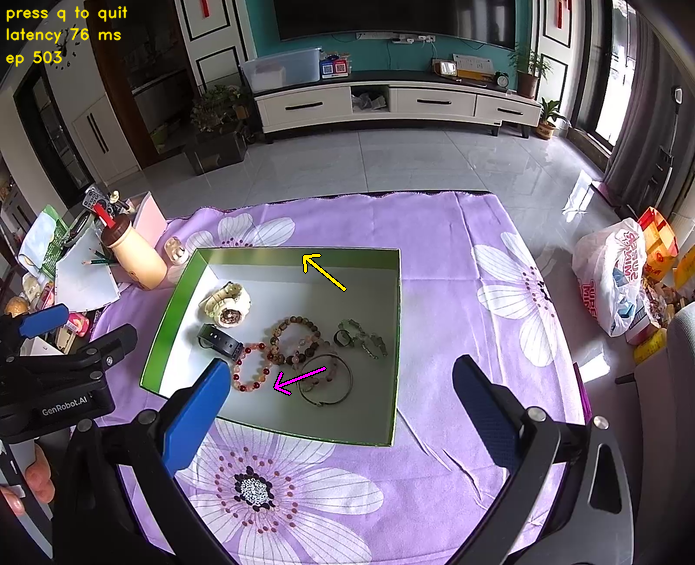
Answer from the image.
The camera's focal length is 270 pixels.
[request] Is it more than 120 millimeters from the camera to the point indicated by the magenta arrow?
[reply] Yes
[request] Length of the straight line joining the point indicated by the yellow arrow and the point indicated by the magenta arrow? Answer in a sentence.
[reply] The segment joining the point indicated by the yellow arrow and the point indicated by the magenta arrow has a length of 161 millimeters.
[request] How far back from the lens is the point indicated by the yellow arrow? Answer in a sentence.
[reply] The point indicated by the yellow arrow sits 322 millimeters from the camera.
